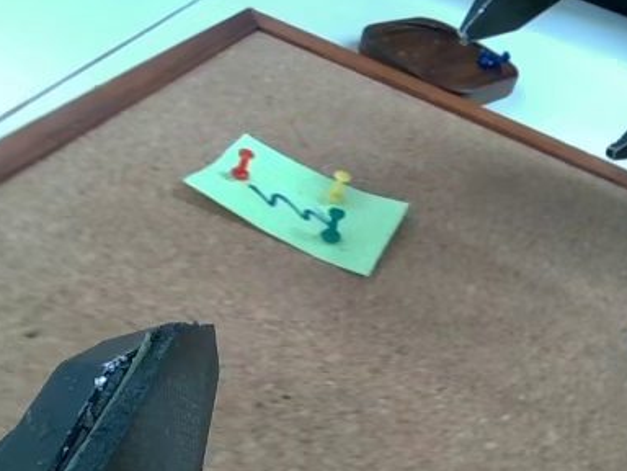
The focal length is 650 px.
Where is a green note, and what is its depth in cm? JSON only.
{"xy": [350, 241], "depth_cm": 26.1}
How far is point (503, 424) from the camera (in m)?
0.213
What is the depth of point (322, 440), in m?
0.192
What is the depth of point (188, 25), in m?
0.375
